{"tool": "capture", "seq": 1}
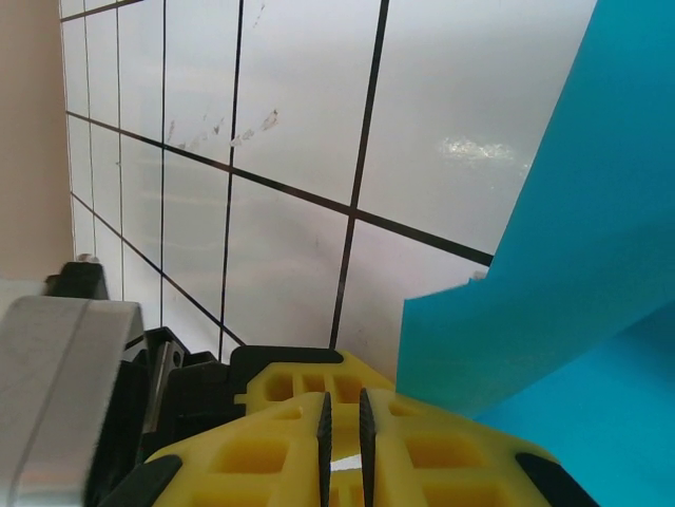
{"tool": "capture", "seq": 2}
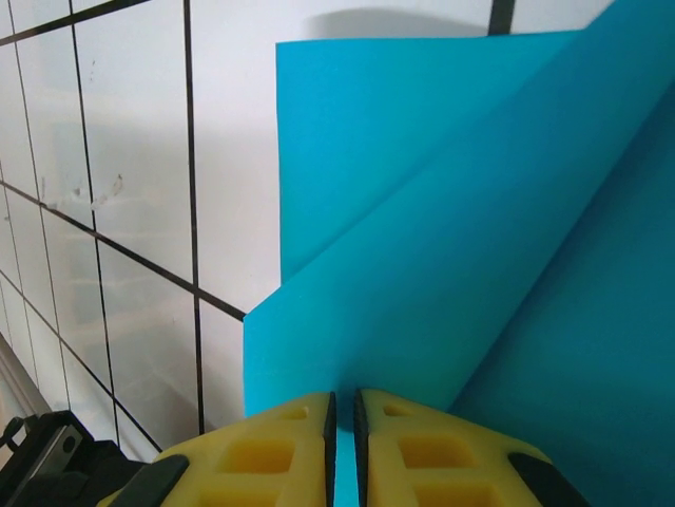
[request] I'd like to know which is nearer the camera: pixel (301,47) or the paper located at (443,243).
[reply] The paper located at (443,243).
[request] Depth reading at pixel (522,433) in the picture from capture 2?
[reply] 75 mm.
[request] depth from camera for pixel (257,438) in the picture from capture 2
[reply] 70 mm.
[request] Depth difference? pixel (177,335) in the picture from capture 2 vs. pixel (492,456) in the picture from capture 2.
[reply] 110 mm.
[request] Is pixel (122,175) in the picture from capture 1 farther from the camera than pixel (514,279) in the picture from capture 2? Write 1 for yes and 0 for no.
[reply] 1
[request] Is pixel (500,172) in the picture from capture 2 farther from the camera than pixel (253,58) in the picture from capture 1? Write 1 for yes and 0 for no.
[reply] 0
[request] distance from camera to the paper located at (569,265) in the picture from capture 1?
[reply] 110 mm.
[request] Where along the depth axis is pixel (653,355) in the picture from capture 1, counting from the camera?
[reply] 100 mm.
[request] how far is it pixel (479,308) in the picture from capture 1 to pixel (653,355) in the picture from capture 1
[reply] 46 mm.
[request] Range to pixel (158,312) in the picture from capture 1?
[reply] 354 mm.
